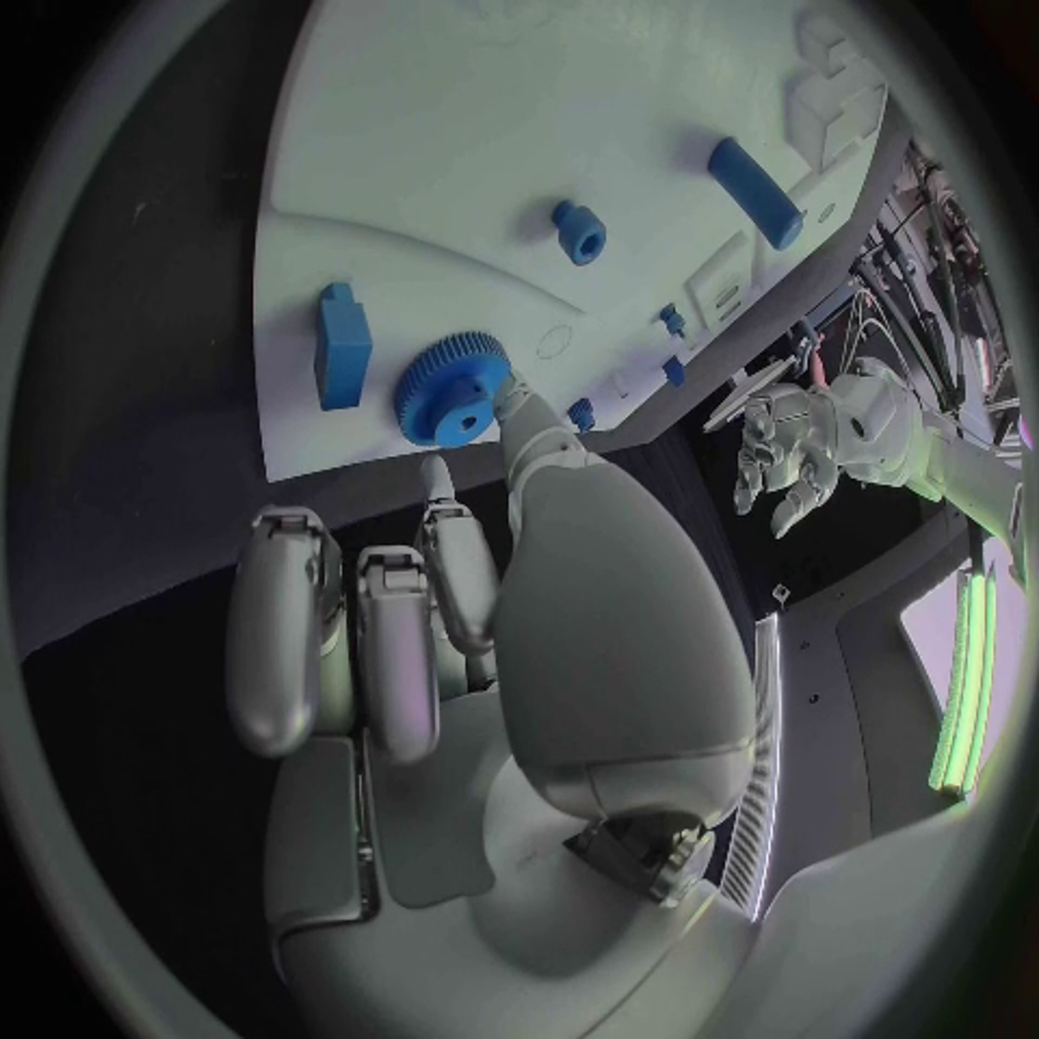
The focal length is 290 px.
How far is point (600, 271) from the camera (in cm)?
10.7
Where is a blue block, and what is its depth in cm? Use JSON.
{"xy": [345, 340], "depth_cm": 6.4}
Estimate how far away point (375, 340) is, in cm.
9.5
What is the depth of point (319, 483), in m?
0.159
